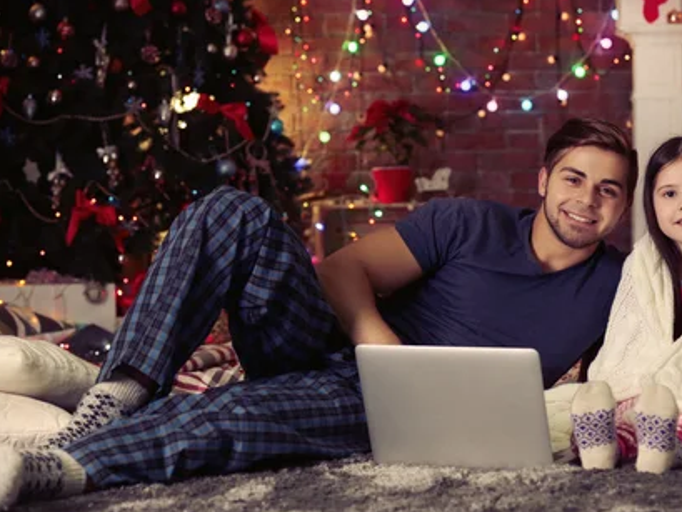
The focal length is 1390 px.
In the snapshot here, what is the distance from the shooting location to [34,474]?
204 cm

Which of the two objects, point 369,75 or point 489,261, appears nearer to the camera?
point 489,261

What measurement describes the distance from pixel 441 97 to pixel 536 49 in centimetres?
43

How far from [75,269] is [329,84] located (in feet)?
4.86

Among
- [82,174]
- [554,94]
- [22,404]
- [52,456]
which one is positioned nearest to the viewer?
[52,456]

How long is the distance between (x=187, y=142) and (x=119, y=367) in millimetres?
2512

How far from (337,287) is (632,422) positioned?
0.62 metres

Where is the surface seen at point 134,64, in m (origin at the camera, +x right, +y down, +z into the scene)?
(-0.70, -0.65, 4.75)

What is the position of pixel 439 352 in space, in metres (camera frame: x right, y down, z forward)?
(0.15, 0.15, 2.17)

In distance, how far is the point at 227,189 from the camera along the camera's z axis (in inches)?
95.8

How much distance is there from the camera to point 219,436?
2277mm

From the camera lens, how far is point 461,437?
7.43ft

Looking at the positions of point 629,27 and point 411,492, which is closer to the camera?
point 411,492

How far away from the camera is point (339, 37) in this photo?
5.67 m

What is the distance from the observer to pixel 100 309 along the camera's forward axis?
15.8 feet

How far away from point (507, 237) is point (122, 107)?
2.29 metres

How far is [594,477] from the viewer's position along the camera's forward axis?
2.19 metres

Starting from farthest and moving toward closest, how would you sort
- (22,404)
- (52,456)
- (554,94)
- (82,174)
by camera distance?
(554,94) > (82,174) > (22,404) > (52,456)

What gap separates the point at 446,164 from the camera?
5666 mm

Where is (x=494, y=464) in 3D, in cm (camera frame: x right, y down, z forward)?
(25, 34, 227)

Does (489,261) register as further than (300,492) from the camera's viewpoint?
Yes

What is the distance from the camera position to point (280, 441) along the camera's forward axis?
233cm

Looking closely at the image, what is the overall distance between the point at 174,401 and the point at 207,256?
0.83ft
